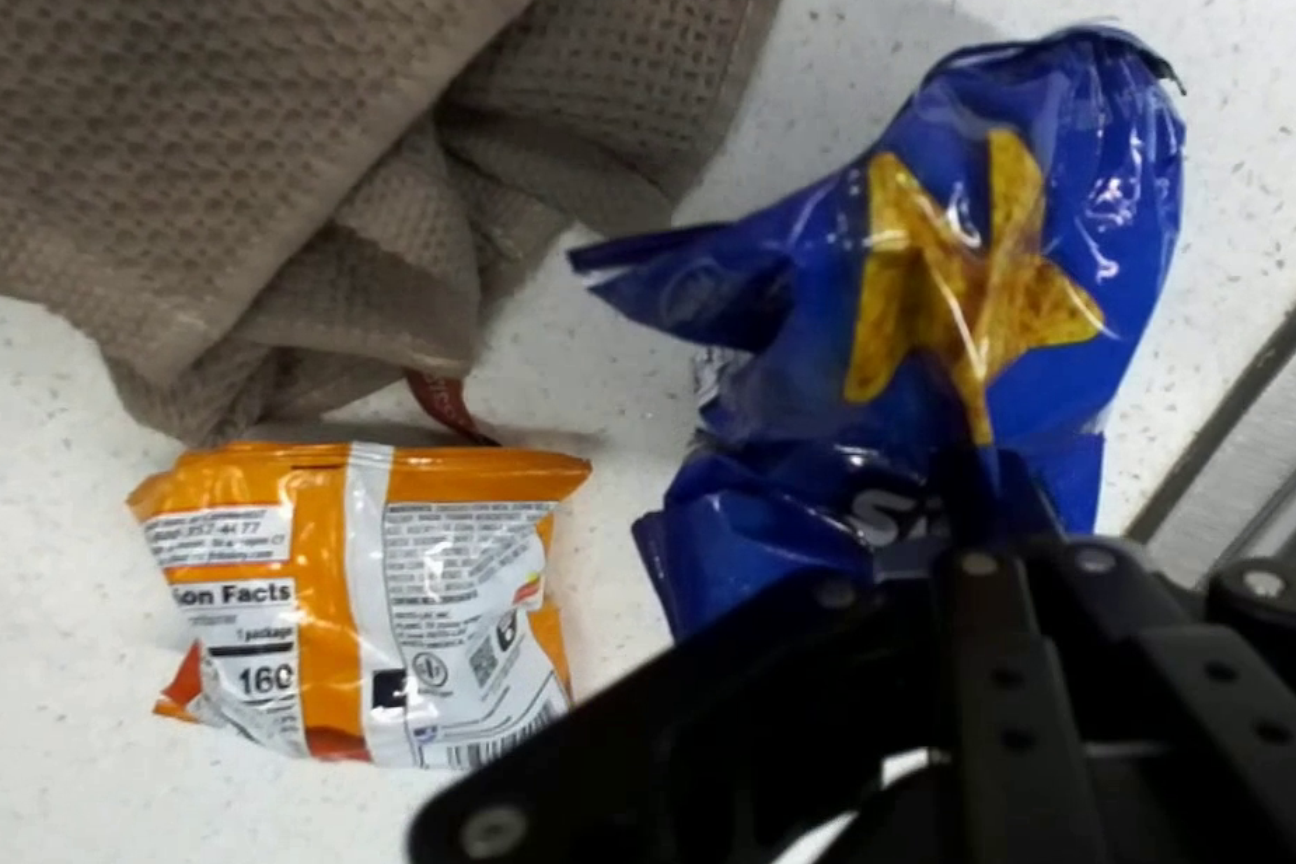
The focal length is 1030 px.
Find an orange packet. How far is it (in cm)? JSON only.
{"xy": [357, 605], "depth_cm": 25.9}
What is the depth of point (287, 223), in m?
0.206
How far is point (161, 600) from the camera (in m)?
0.313
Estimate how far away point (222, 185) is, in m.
0.200
